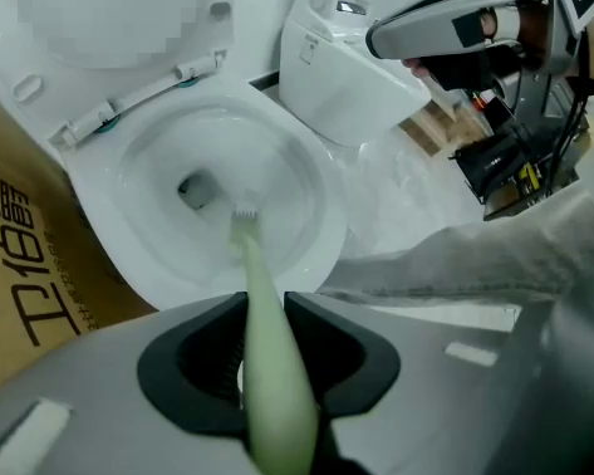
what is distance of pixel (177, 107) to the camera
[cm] Its depth is about 23.8 cm.
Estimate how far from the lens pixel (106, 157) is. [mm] That's 173 mm.
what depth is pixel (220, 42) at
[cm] It's roughly 20.4 cm from the lens.
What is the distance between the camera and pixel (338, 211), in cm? Roughly 27.5 cm.
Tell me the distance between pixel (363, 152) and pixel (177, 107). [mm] About 880 mm.
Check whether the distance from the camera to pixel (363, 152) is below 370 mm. Nope
